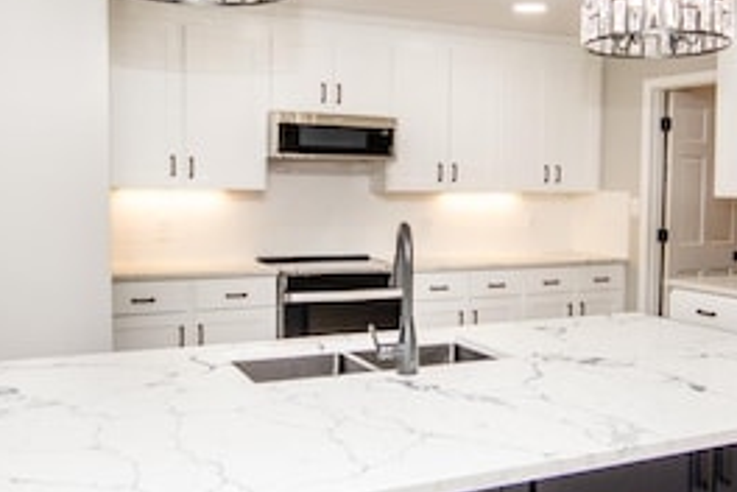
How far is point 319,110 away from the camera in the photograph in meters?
4.72

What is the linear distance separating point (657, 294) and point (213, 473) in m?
4.30

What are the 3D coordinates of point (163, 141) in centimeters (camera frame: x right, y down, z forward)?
(-103, -54, 439)

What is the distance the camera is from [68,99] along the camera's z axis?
3.12 m

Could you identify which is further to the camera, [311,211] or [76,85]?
[311,211]

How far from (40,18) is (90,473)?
2.12m

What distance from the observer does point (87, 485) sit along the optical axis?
4.63ft

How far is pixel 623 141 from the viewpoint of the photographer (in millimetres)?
5308

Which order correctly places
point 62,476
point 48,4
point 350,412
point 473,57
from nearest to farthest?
point 62,476, point 350,412, point 48,4, point 473,57

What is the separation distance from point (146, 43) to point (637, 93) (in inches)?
116

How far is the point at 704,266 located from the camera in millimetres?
5297

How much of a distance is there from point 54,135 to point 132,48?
1327mm

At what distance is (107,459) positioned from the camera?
1532 millimetres

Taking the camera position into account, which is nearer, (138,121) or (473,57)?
(138,121)

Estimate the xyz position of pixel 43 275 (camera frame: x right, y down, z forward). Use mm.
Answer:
(-1163, 105, 3137)

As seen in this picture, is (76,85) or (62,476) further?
(76,85)

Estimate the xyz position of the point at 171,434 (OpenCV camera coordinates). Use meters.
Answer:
(-0.38, 0.37, 1.67)

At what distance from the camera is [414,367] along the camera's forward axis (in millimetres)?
2184

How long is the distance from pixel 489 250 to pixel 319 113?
1.56 meters

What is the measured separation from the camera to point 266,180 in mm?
4724

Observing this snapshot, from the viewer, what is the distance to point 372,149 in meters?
4.73

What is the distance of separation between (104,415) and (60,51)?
1.76 metres

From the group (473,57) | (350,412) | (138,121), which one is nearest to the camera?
(350,412)
